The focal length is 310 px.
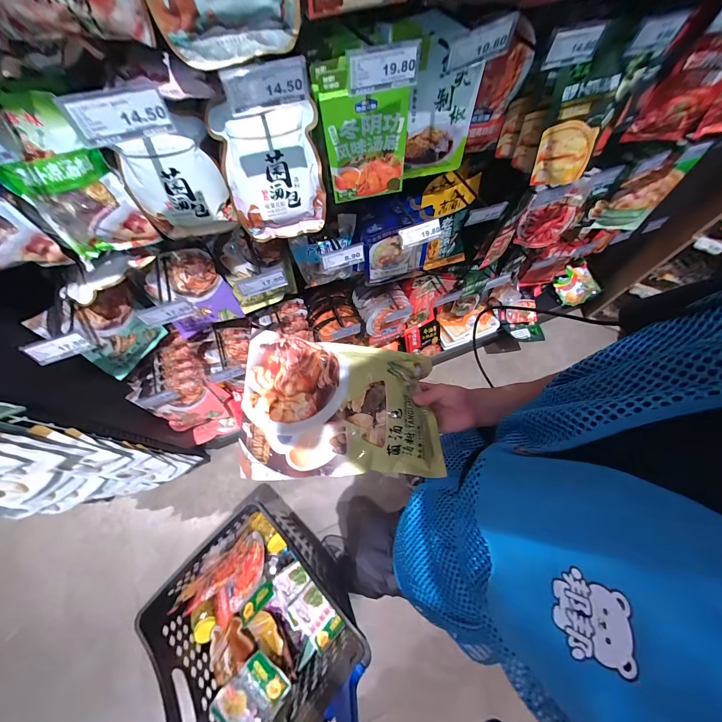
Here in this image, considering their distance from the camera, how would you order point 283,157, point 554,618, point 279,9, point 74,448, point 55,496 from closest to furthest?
point 554,618 → point 279,9 → point 283,157 → point 74,448 → point 55,496

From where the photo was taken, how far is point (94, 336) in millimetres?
739

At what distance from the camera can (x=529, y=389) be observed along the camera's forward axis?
45.9 centimetres

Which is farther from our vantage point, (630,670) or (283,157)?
(283,157)

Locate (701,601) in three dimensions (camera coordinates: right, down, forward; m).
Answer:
(0.174, 0.123, 0.157)

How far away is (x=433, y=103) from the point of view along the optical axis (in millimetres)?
592

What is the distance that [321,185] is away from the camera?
1.896 ft

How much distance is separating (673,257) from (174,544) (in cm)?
256.8

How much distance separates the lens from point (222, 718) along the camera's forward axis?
0.712m

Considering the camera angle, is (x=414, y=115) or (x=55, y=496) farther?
(x=55, y=496)

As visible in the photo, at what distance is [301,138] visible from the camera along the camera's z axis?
0.511 metres

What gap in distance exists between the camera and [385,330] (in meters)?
1.184

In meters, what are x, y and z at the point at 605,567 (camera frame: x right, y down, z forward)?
(0.165, 0.139, 0.207)

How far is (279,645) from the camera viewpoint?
809 mm

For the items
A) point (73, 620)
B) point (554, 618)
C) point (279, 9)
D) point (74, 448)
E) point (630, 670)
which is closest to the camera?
point (630, 670)

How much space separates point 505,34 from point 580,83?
32.5 cm

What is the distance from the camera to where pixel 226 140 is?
0.477m

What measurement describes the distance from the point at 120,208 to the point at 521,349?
1733 mm

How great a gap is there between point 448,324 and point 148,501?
5.052ft

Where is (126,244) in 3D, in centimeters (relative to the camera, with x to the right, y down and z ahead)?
(-46.6, -23.0, 60.6)

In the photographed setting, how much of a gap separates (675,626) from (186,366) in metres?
1.126

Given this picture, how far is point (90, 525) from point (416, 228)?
1699 millimetres

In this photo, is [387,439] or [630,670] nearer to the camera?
[630,670]
